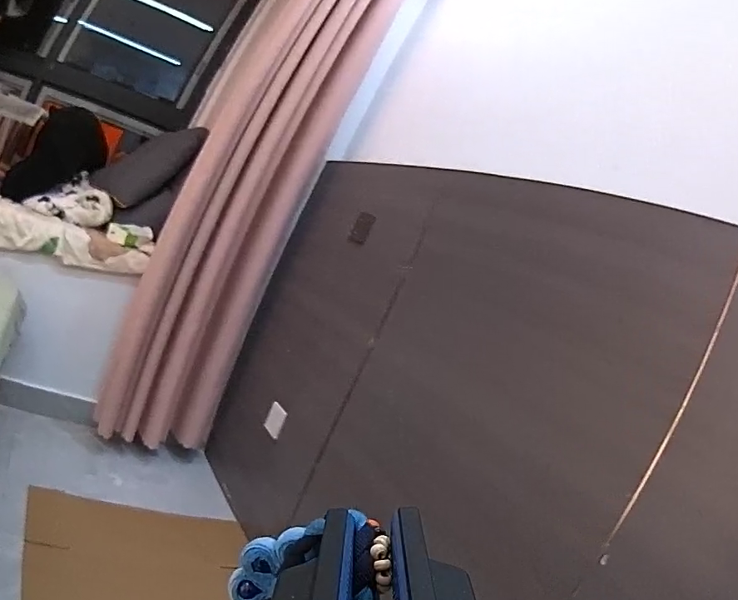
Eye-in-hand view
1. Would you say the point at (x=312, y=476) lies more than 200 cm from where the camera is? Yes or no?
No.
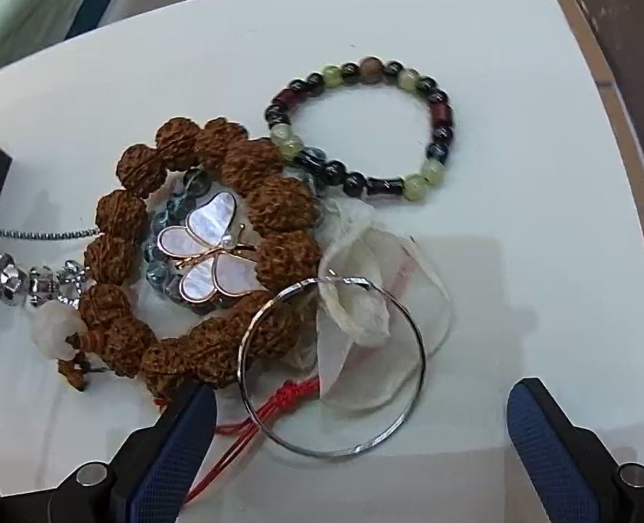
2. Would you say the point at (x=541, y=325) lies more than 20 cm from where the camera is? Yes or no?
No.
